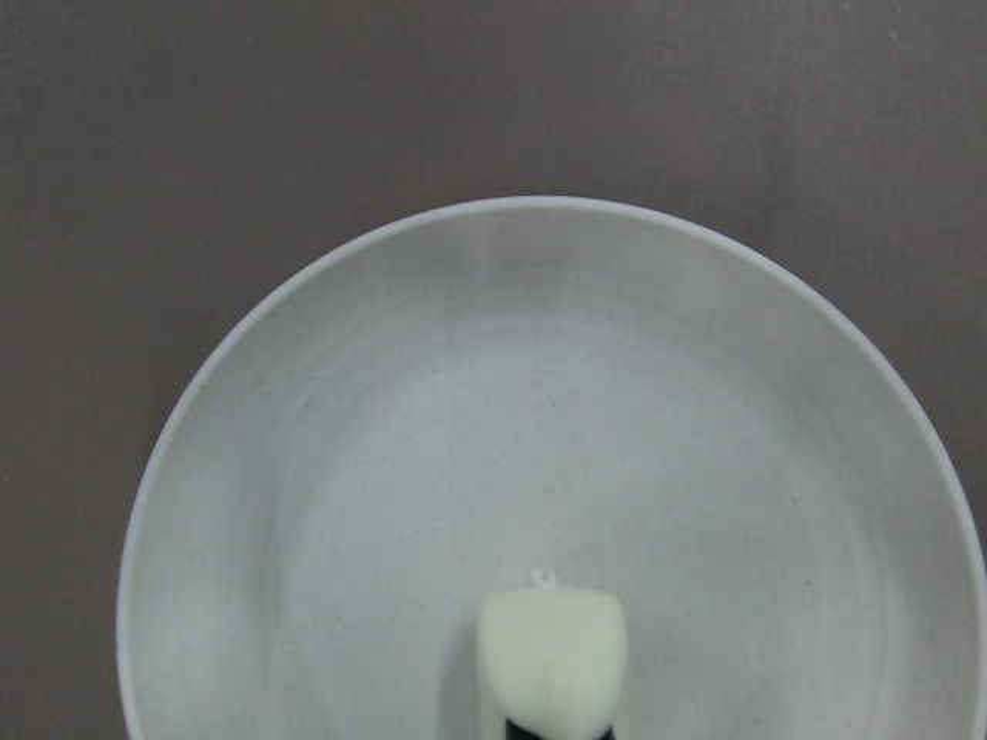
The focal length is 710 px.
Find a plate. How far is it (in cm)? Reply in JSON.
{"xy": [588, 392], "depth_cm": 18.6}
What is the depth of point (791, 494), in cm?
17.8
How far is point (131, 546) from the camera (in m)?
0.172
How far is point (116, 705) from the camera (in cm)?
19.7
